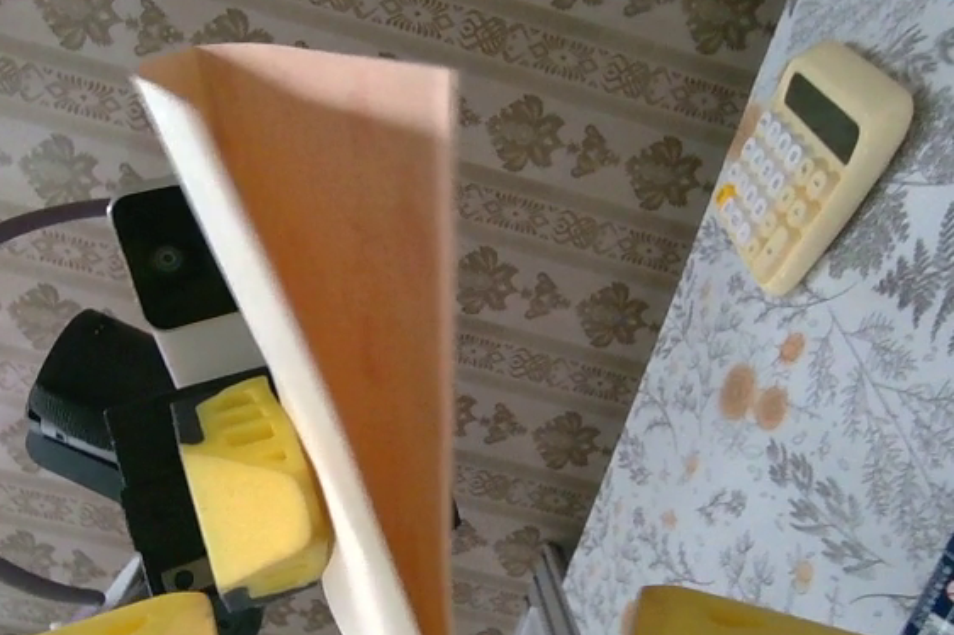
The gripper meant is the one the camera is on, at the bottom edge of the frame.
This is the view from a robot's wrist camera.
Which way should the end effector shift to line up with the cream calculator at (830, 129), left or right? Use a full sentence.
For alignment with the cream calculator at (830, 129), the direction of travel is right.
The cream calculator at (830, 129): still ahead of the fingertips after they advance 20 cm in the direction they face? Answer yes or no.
yes
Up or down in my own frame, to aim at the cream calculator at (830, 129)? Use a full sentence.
Going by the hand-eye camera, the hand must shift toward the cream calculator at (830, 129) up.
